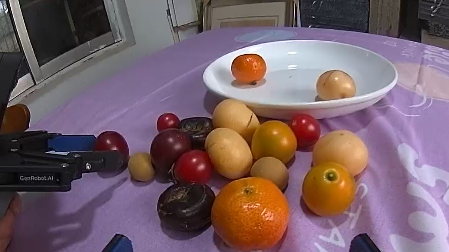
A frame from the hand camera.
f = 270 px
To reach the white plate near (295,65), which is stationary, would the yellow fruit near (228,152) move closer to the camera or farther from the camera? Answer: Farther.
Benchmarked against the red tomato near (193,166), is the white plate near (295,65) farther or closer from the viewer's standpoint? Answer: Farther.
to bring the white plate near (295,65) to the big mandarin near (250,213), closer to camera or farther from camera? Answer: Closer.
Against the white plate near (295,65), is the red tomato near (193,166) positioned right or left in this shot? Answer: Left.
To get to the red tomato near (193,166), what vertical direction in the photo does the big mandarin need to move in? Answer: Up.
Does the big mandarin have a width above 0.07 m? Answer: No.
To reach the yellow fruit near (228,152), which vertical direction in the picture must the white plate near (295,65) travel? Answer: Down.
